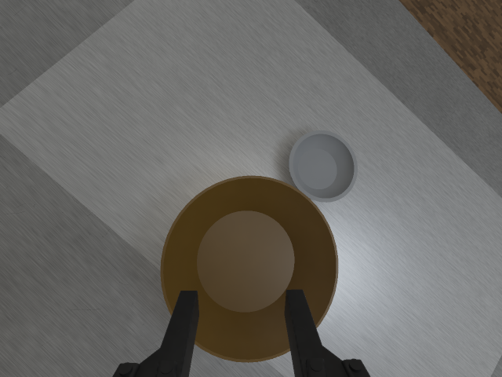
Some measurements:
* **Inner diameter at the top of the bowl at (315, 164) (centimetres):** 7.8
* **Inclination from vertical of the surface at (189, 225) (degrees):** 37
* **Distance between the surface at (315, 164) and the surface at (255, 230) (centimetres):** 11.3
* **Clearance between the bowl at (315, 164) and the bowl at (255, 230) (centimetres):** 2.2
